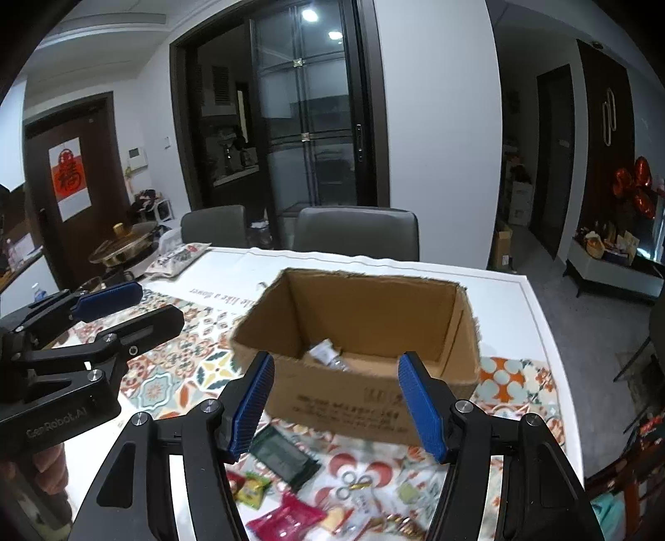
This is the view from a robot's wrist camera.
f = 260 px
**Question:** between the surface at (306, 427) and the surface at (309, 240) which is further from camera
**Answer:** the surface at (309, 240)

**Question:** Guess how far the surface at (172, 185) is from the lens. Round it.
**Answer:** 172 centimetres

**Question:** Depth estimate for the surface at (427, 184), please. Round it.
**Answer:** 120 centimetres

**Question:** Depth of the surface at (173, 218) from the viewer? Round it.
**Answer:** 189 centimetres

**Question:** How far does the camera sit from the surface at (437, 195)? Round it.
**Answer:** 121 centimetres

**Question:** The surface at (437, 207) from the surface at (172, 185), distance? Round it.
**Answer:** 202 centimetres

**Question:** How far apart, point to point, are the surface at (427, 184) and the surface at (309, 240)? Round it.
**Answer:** 80 centimetres

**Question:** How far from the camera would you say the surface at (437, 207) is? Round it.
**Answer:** 124 centimetres

